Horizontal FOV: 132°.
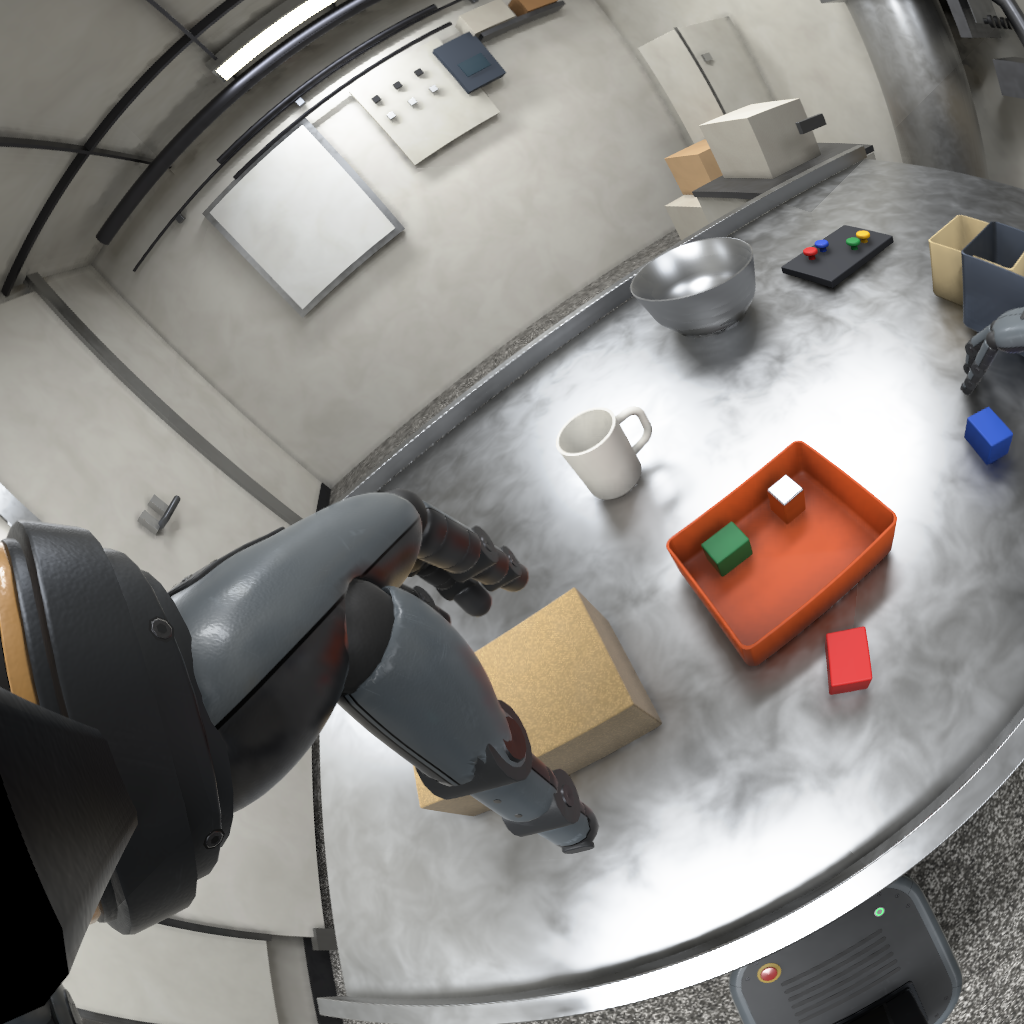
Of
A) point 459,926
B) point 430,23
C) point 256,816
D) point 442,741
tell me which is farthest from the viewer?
point 430,23

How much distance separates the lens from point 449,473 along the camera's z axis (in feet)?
2.72

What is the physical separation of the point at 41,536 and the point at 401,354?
11.790 ft

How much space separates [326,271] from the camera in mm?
2674

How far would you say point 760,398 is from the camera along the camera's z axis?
0.50 m

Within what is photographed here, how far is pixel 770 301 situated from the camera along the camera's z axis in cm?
59.2

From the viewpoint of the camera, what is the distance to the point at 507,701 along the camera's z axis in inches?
14.28

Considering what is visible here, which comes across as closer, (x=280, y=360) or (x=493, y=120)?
(x=493, y=120)

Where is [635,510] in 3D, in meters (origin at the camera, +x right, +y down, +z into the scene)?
(0.148, -0.002, 0.517)

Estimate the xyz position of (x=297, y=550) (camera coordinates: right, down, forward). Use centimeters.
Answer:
(-4.1, 0.7, 7.8)

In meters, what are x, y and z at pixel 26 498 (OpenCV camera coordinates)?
(-2.014, -0.056, 1.037)

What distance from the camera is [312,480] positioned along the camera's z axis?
3.62m

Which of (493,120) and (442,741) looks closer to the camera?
(442,741)

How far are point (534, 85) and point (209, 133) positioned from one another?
7.959 ft

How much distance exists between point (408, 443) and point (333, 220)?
2.66 metres

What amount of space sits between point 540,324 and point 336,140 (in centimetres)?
217.4

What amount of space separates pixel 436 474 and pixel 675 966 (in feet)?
2.71

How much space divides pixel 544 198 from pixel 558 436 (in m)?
3.26

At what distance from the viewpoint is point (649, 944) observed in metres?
0.22

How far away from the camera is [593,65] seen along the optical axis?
84.99 inches

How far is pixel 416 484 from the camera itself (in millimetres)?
880

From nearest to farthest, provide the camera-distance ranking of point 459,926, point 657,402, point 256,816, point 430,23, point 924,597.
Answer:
point 924,597
point 459,926
point 657,402
point 256,816
point 430,23

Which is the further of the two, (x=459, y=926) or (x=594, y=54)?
(x=594, y=54)
